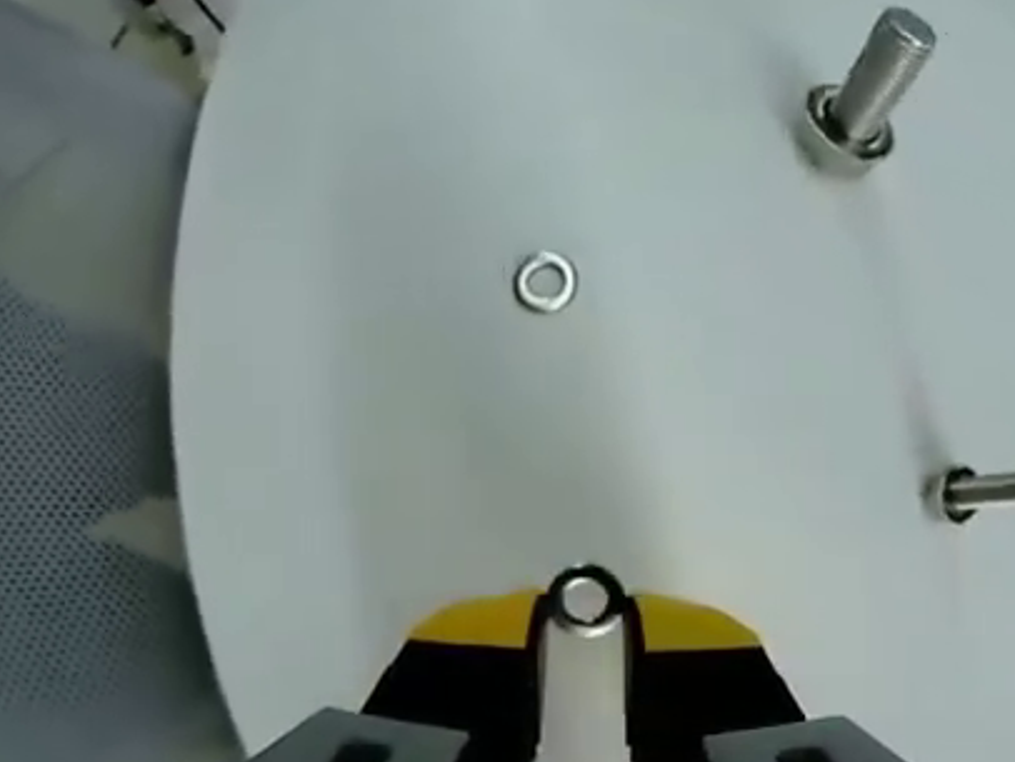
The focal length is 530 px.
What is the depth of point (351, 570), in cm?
13.7
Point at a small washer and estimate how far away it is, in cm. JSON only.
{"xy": [548, 303], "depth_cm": 15.4}
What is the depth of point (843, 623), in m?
0.127
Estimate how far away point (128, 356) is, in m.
0.161
